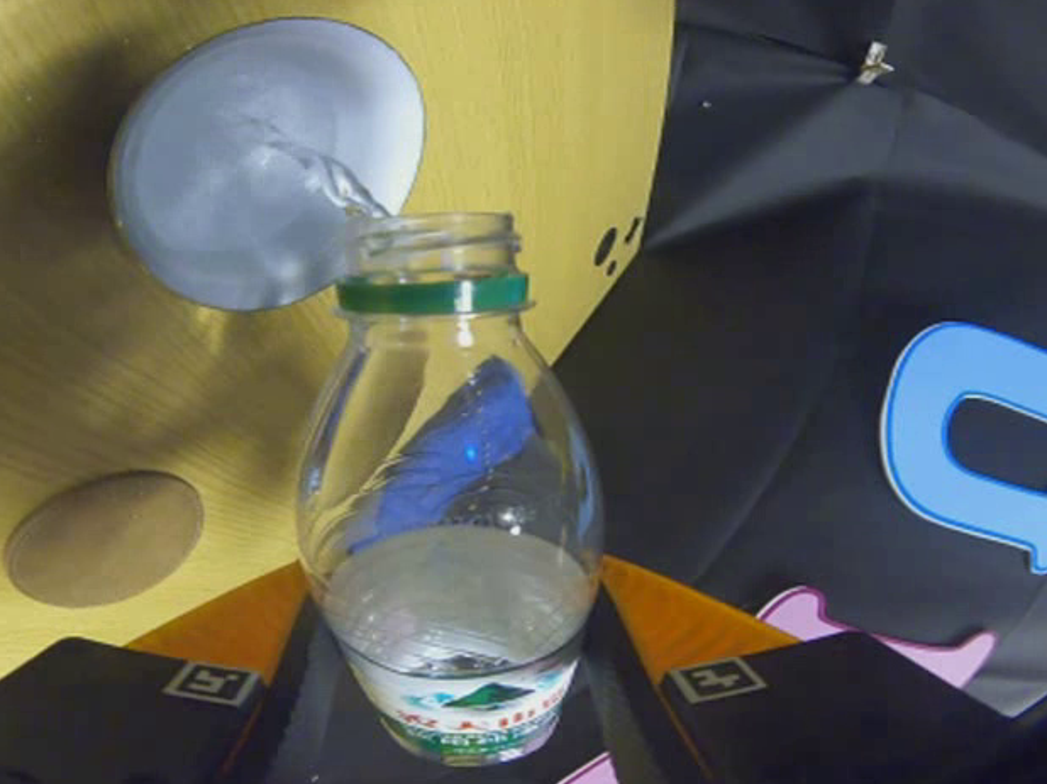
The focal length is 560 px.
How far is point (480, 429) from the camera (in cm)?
9.2
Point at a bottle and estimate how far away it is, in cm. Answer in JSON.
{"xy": [449, 508], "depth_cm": 9.1}
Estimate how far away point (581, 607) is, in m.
0.10
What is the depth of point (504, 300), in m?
0.09
